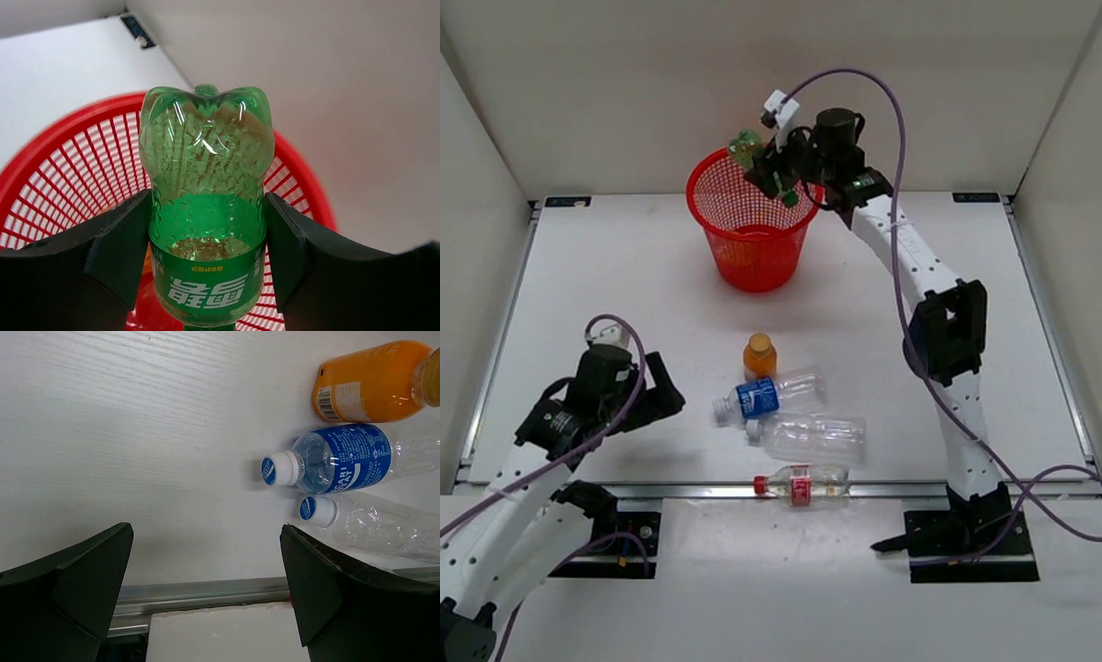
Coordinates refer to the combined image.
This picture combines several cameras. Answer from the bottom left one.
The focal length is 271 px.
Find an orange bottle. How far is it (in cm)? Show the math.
Location: (371, 383)
Edge pixels: (375, 347), (375, 422)
Apparent size = 422 - 347 = 75 px
Physical size ≈ 5.9 cm
Distance from the camera = focal length * physical size / apparent size = 271 * 5.9 / 75 = 21.3 cm
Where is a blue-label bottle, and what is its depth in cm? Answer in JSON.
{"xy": [344, 459], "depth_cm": 22.8}
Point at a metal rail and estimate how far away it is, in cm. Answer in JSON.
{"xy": [206, 596], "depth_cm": 29.1}
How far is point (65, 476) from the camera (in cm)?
20.7
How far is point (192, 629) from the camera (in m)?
0.280
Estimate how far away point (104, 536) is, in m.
0.121
